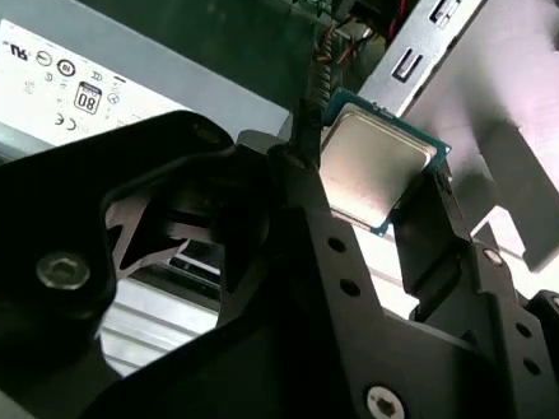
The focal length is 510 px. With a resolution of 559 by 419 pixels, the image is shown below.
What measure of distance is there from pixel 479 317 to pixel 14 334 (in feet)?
0.255

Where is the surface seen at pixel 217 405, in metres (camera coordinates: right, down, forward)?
(-0.008, 0.024, 0.064)

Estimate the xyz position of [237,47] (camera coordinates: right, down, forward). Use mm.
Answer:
(-18, -70, 219)

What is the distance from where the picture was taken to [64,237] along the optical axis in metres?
0.074

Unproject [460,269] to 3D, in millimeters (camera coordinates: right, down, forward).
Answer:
(43, 14, 116)

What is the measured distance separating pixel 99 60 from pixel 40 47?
0.86 inches

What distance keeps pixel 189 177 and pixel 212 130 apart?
0.013 metres

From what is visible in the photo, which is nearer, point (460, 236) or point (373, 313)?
point (373, 313)

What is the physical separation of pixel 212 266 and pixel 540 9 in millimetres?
258

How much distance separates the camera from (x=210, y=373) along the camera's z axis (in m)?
0.068

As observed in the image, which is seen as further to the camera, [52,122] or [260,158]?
[52,122]

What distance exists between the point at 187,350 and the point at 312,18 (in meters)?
0.287

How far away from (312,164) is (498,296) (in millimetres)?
49

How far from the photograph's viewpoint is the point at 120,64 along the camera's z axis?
192 mm

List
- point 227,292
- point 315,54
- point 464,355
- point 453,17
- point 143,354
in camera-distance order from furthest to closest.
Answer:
point 143,354, point 315,54, point 453,17, point 227,292, point 464,355

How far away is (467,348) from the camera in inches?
3.48

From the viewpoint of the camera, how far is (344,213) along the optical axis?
5.99 inches

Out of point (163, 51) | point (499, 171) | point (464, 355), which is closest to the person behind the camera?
point (464, 355)

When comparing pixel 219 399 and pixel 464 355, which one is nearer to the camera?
pixel 219 399

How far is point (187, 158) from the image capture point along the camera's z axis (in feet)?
0.328

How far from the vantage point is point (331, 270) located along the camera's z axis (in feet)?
0.267

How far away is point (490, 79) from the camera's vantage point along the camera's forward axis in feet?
1.085

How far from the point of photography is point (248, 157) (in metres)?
0.117
